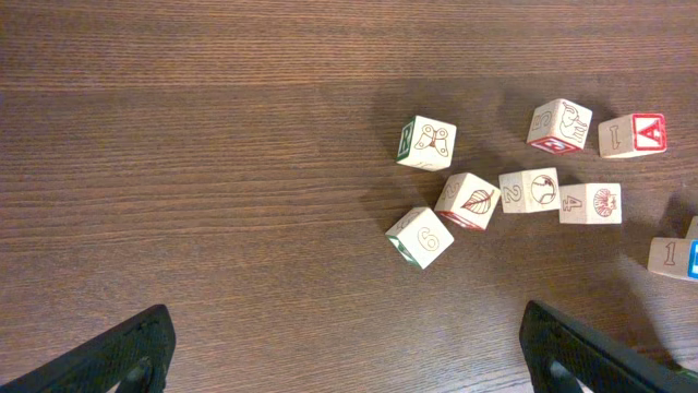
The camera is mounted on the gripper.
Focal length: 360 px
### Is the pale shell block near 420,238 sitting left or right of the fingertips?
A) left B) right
B

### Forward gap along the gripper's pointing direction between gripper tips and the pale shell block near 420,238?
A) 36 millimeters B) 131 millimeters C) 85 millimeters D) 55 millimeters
B

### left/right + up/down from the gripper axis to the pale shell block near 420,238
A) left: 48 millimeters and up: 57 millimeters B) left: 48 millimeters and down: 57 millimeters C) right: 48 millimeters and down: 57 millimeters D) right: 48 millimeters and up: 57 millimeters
C

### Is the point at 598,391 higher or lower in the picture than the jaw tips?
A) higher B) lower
B

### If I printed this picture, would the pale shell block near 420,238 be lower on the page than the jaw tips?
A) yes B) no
B

